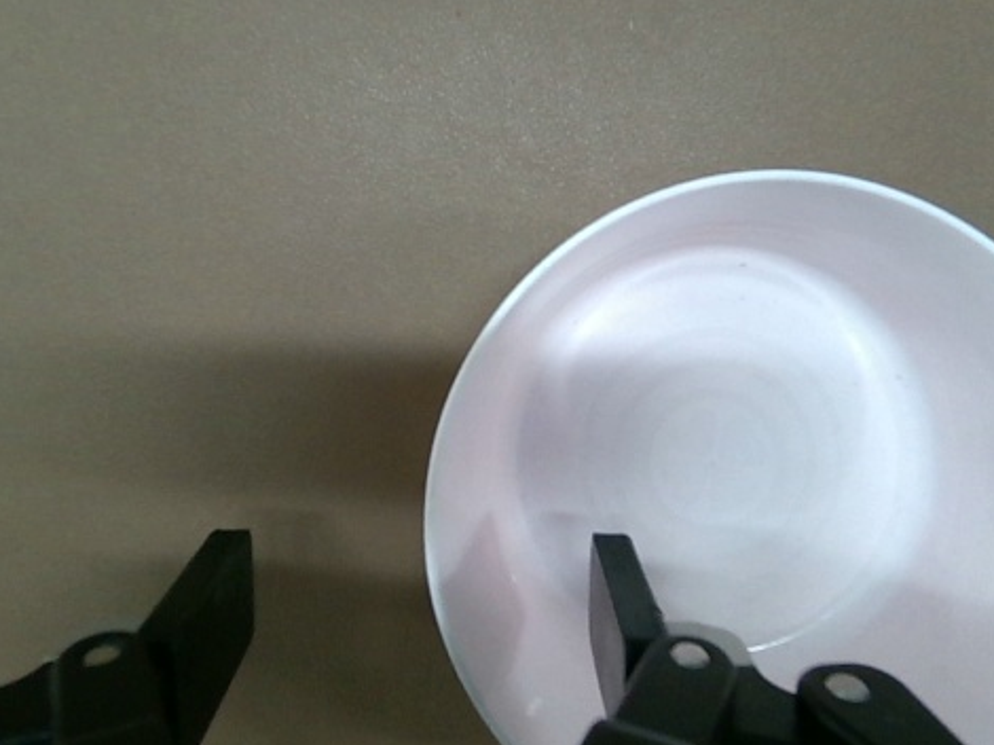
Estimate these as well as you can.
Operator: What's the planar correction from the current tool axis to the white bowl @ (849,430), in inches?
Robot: You'd move 3.5 in right and 1.0 in up.
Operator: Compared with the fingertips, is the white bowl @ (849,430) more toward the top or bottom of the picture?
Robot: The white bowl @ (849,430) is closer to the top edge than the fingertips.
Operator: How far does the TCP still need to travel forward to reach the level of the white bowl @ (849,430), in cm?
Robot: Around 1.0 cm forward.
